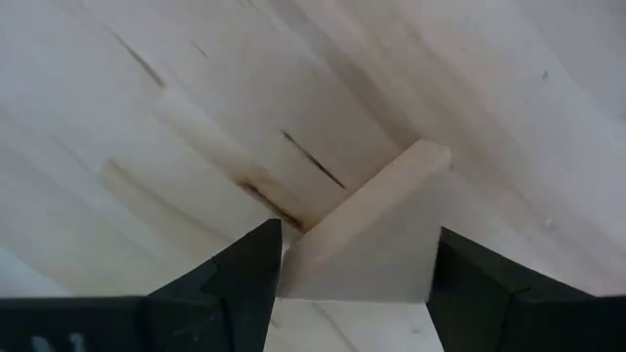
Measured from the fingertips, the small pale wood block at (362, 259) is 1.0 inches away.
